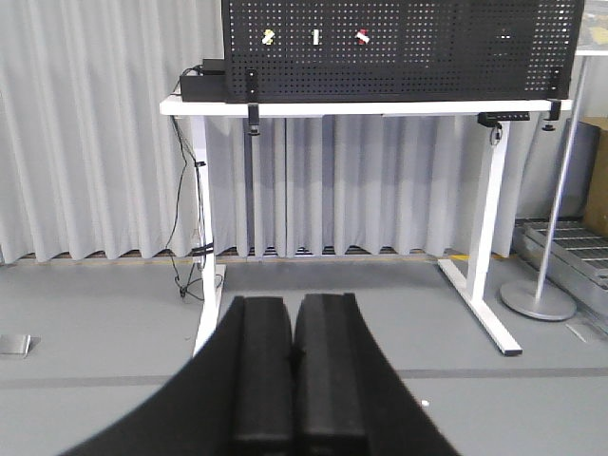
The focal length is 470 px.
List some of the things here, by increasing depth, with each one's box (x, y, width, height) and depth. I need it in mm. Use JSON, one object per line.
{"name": "black pegboard", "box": [222, 0, 362, 103], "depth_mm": 1269}
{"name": "black cable", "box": [489, 123, 14, 23], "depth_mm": 1598}
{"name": "white metal stand", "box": [190, 116, 35, 240], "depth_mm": 1756}
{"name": "gray metal plate", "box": [500, 280, 77, 41], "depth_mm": 1843}
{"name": "white metal stand", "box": [438, 122, 84, 233], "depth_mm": 1864}
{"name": "gray curtain", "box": [0, 0, 562, 262], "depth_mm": 2049}
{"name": "black cable", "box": [164, 116, 40, 185], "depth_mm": 2049}
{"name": "cardboard box", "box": [583, 118, 25, 119], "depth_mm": 2072}

